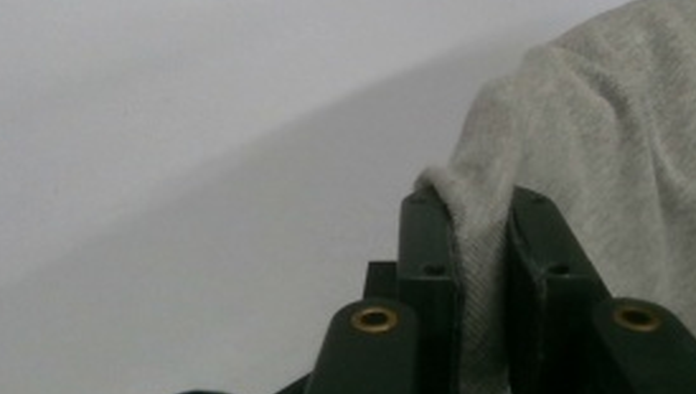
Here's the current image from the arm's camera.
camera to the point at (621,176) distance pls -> 6.1 in
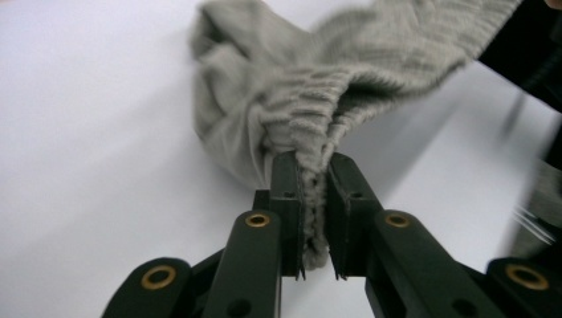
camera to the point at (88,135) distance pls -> 8.8 in
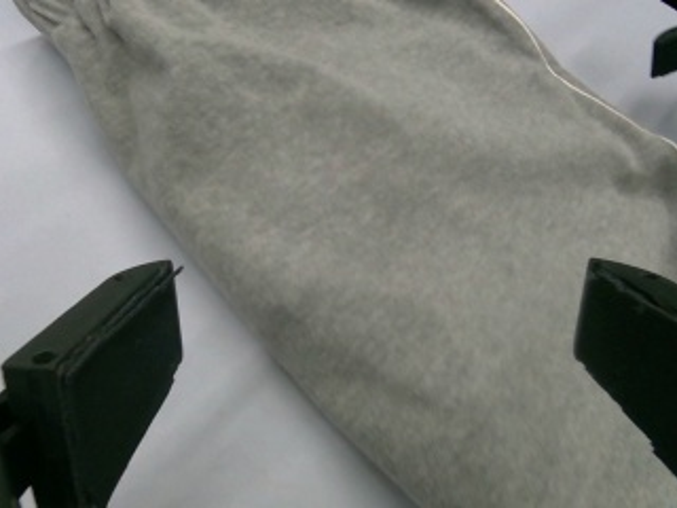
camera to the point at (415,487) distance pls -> 5.5 in
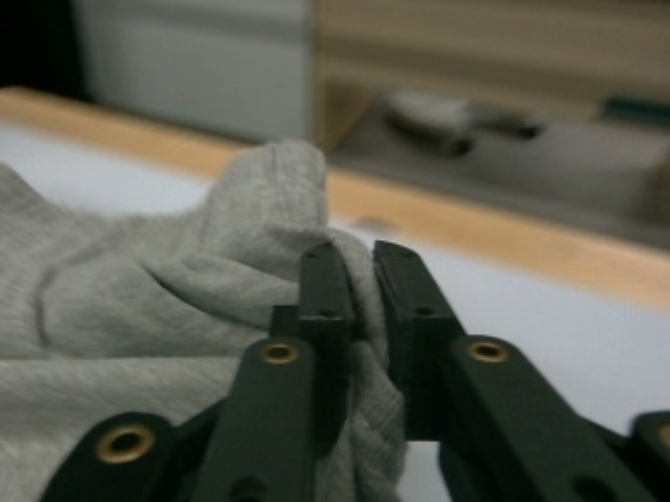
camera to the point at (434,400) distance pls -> 3.2 in
